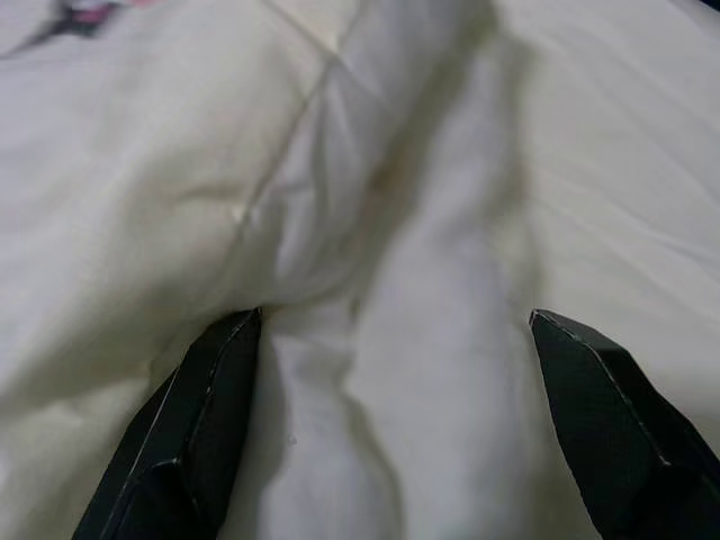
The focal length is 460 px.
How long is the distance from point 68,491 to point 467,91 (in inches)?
5.79

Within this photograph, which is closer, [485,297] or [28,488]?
[28,488]

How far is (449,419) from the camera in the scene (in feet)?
0.314

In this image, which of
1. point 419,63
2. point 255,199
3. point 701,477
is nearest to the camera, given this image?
point 701,477

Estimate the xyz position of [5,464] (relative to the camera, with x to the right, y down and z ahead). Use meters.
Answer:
(-0.055, 0.031, 0.070)

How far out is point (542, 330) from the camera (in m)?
0.103

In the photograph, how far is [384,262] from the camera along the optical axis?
12.1 centimetres

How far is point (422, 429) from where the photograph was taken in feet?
0.316

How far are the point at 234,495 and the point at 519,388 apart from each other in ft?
0.202

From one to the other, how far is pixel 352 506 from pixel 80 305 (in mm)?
61

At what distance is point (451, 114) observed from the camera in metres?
0.143

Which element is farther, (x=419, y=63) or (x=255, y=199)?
(x=419, y=63)

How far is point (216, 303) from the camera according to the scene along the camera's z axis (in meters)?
0.089

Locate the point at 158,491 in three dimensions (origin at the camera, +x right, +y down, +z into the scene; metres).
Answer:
(-0.029, 0.033, 0.065)

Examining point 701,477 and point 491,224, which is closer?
point 701,477

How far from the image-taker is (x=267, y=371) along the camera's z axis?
0.099 m

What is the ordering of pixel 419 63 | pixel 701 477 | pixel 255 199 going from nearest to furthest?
pixel 701 477
pixel 255 199
pixel 419 63

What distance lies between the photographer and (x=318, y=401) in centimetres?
9.8

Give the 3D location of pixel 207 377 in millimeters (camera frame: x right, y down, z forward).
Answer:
(-26, 19, 76)

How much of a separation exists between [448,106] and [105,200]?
104 millimetres

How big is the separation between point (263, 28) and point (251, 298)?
59 millimetres

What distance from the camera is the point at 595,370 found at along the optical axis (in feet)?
0.272

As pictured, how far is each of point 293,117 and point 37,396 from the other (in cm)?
6.7
